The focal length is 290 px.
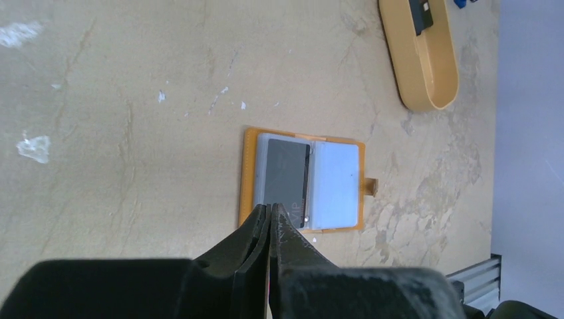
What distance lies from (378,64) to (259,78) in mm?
189

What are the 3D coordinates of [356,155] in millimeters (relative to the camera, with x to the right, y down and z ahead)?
(82, -8, 333)

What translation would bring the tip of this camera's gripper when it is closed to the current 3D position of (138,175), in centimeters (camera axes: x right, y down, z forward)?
(-10.2, -1.5, 6.3)

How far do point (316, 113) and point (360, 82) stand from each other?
0.285 feet

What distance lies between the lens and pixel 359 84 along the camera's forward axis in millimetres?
357

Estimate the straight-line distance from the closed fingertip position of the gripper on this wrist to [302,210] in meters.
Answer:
0.144

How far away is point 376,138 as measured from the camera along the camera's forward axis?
0.378m

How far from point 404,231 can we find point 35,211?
419 millimetres

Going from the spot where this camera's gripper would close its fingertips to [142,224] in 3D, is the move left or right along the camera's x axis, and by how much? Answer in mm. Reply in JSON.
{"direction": "left", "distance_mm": 100}

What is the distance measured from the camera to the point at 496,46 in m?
0.628

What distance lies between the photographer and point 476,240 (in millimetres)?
579

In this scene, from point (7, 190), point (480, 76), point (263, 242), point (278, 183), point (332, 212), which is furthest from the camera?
point (480, 76)

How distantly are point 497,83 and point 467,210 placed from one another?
305 mm

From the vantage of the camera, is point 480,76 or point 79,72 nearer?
point 79,72

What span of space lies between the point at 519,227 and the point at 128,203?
0.734 m

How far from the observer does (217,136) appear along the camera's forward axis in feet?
0.813

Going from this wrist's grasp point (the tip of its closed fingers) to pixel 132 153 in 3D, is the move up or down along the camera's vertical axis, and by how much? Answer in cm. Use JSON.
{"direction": "up", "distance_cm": 3.2}

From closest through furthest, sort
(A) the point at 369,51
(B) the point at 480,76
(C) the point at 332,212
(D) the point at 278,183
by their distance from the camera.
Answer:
(D) the point at 278,183 < (C) the point at 332,212 < (A) the point at 369,51 < (B) the point at 480,76

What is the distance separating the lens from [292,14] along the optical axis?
0.294 metres

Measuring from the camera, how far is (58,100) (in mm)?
183

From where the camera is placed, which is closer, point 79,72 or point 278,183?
point 79,72

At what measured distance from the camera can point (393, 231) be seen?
405mm

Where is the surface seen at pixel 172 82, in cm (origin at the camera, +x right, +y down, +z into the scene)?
(-9.0, -6.3, 22.5)

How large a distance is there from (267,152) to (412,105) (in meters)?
0.247

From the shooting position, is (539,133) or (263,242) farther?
(539,133)

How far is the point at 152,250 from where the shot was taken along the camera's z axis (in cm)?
21.8

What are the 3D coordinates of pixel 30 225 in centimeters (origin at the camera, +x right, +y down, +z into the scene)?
(-15.9, 3.9, 17.6)
